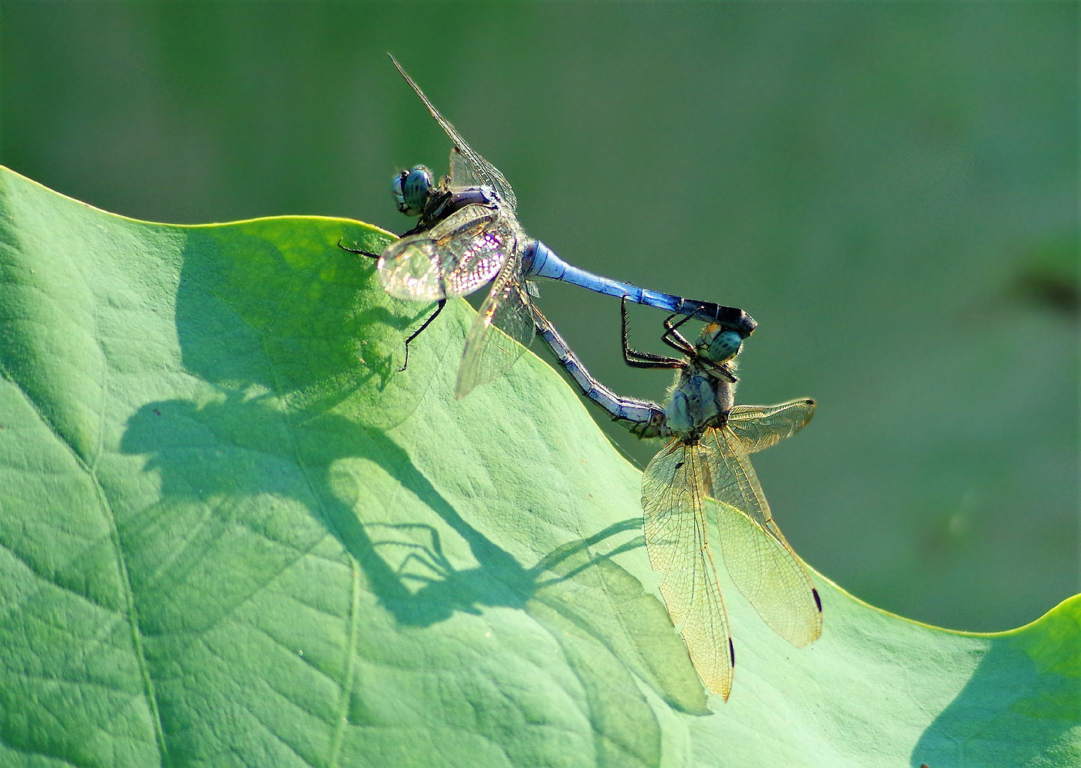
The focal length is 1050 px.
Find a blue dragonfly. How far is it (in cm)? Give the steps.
Position in the image: (496, 257)
Edges: (396, 199), (746, 335)
Apparent span = sqrt((746 - 396)^2 + (335 - 199)^2) = 375 px
True span ≈ 4.7 cm
Depth = focal length * true span / apparent span = 1050 * 4.7 / 375 = 13.2 cm
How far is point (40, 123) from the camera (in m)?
0.189
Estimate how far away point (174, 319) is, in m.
0.100
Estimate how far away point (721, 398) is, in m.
0.149
